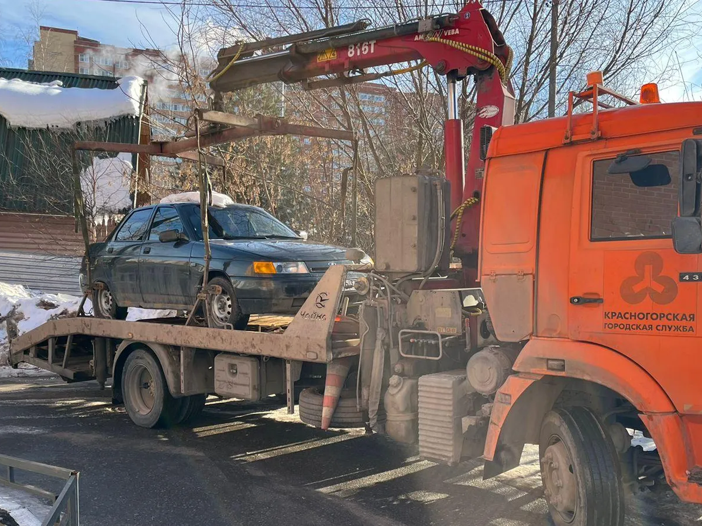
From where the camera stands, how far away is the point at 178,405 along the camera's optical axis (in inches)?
292

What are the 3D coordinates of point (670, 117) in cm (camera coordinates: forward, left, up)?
(368, -175, 79)

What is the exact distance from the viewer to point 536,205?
4229mm

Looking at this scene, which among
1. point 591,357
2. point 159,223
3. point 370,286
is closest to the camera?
point 591,357

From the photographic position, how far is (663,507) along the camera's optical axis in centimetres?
466

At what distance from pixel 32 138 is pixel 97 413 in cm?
1277

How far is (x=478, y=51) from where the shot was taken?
558 cm

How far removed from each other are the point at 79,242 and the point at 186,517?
1591cm

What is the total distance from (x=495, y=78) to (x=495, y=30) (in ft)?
1.56

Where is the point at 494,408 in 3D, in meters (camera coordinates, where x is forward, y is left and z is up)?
(4.29, -0.90, -0.91)

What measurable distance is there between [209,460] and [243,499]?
1.17m

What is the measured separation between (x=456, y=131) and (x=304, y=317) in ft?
6.48

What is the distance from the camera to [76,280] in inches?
761

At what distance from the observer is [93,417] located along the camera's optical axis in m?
8.15

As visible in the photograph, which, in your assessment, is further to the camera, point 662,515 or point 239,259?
point 239,259

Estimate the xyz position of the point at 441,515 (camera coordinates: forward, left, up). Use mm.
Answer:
(4725, -627, -1740)

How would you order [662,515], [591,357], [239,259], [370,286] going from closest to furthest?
[591,357]
[662,515]
[370,286]
[239,259]

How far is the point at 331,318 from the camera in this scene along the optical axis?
5.45 meters

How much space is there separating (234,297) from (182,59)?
8443 millimetres

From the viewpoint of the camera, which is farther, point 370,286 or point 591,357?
point 370,286

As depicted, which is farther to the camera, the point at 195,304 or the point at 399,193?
the point at 195,304

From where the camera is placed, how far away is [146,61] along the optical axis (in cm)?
1570

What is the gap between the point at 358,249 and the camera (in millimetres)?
5744
